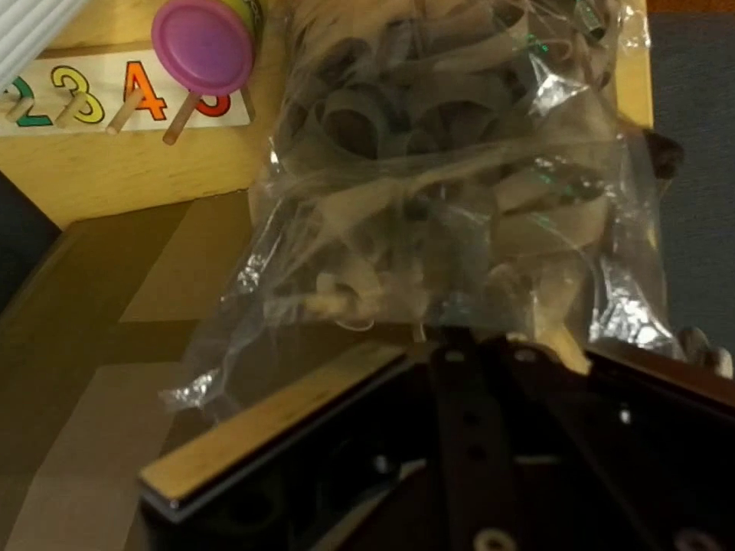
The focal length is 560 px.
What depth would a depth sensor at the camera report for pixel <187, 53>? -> 28.2 cm.
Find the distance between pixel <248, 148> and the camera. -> 38.2 cm.
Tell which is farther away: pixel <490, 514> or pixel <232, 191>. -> Pixel <232, 191>.
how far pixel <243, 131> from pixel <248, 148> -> 1.4 cm.
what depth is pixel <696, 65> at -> 107.3 cm.
